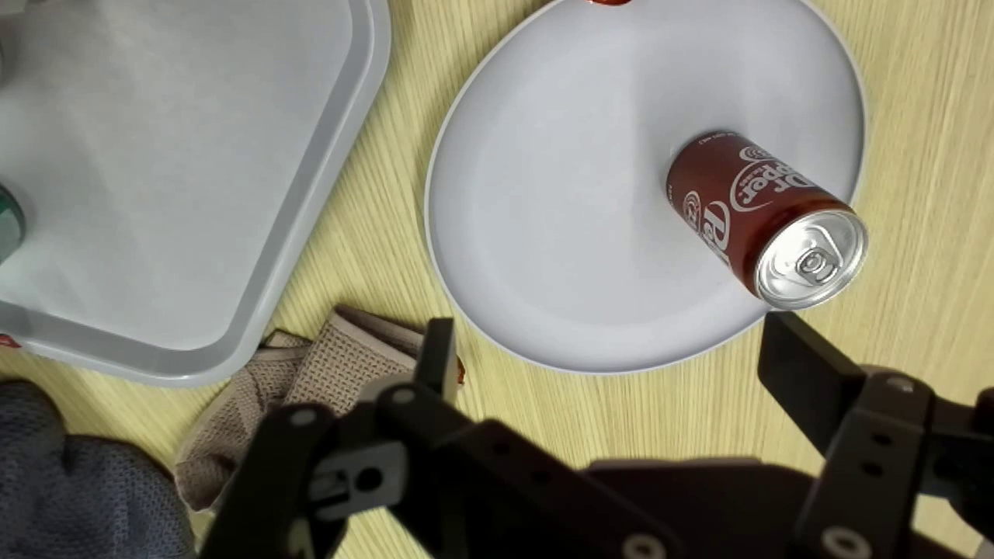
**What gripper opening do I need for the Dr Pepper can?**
About 55 mm

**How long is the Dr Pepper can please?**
About 112 mm

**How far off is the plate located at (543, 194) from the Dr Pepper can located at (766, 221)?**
About 129 mm

